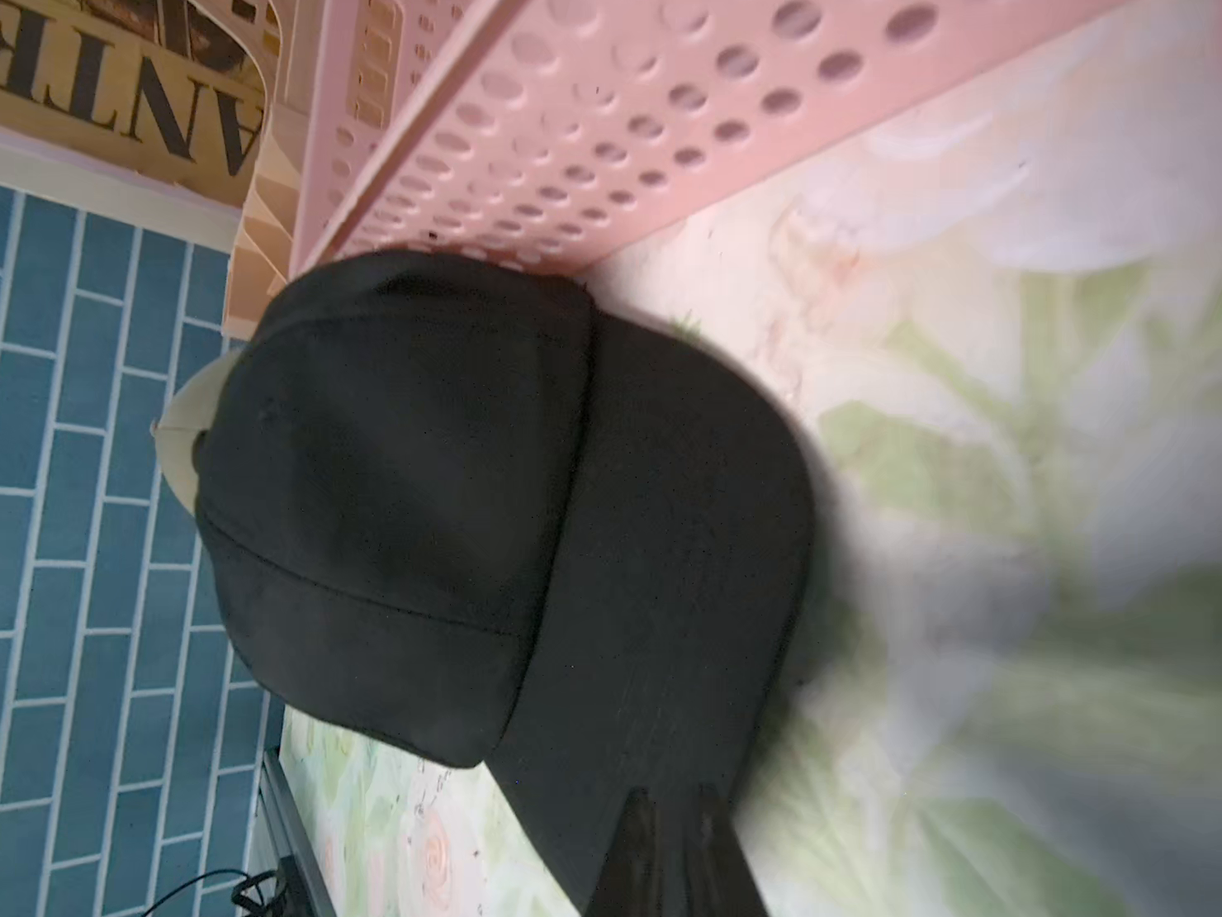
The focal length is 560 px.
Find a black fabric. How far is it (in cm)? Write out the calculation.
Location: (509, 506)
Edge pixels: (405, 748), (628, 322)
Size in the image = sqrt((628 - 405)**2 + (748 - 322)**2) = 481 px
Actual size ~ 14.7 cm
Distance = focal length * actual size / size in the image = 560 * 14.7 / 481 = 17.1 cm
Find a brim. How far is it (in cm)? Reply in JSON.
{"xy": [679, 571], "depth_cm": 14.3}
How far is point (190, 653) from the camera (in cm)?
62.0
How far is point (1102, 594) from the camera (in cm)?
9.2
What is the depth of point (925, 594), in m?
0.113
